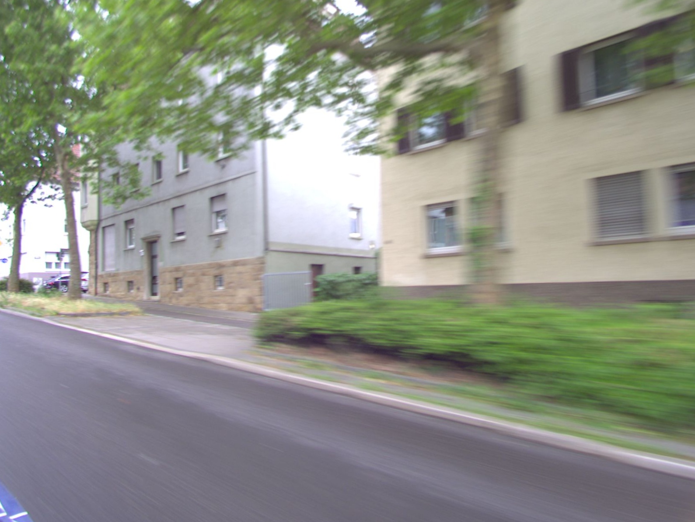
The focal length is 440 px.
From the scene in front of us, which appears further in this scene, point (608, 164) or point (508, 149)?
point (608, 164)

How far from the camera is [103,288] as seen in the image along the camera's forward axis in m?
26.1

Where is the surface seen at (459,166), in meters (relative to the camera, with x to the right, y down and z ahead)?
(2.96, -2.45, 11.79)

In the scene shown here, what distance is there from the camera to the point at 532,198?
10.6 m

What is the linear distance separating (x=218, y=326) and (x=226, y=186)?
25.7 ft

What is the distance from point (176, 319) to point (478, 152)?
11.9 m

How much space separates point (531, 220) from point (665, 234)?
256cm

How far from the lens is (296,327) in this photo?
524 inches

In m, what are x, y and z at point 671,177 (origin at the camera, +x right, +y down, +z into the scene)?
(6.49, -1.63, 9.07)

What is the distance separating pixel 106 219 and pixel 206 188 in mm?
10886

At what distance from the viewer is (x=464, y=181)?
11.7 m

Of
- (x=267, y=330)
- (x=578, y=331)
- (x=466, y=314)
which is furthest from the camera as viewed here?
(x=267, y=330)

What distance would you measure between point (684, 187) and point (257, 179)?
1317cm

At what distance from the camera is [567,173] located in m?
9.95

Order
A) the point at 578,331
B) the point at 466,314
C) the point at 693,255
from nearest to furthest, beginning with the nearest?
1. the point at 578,331
2. the point at 466,314
3. the point at 693,255

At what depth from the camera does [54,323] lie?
11974mm

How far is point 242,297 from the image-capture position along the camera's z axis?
17299mm

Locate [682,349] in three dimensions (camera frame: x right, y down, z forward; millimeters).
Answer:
(2904, 744, 3931)

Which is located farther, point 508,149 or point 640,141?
point 640,141

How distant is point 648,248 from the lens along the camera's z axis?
9183 mm

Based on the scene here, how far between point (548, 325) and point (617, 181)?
6471mm

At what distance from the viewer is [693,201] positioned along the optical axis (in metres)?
9.14

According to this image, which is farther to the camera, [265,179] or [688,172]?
[265,179]
